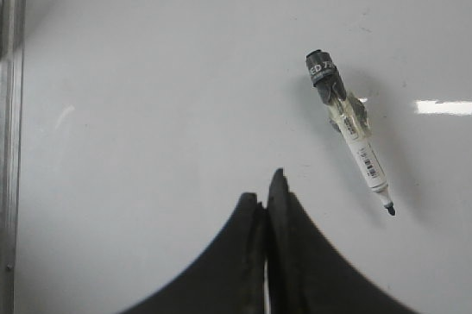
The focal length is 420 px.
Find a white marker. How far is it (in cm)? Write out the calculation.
Position in the image: (352, 132)
Opposite edges: (311, 52), (388, 183)
Span in the image = sqrt((388 - 311)^2 + (183 - 52)^2) = 152 px
Physical span ≈ 11.7 cm
Distance = focal length * physical span / span in the image = 420 * 11.7 / 152 = 32.3 cm
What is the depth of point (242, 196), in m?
0.127
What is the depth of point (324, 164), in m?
0.347
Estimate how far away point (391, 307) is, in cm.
6.8
